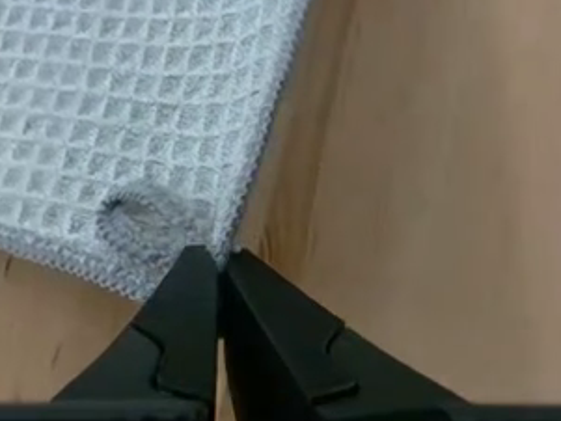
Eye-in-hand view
Q1. So how far away from us is the surface at <552, 92> in this picture (millimetres)? Roughly is fine.
A1. About 192 millimeters

Q2. Which one's nearer, the surface at <496, 162> or the surface at <21, 310>?
A2. The surface at <21, 310>

Q3. How far off is the surface at <274, 349> from the surface at <21, 310> (millimetres)? Roughly is fine.
A3. About 113 millimeters

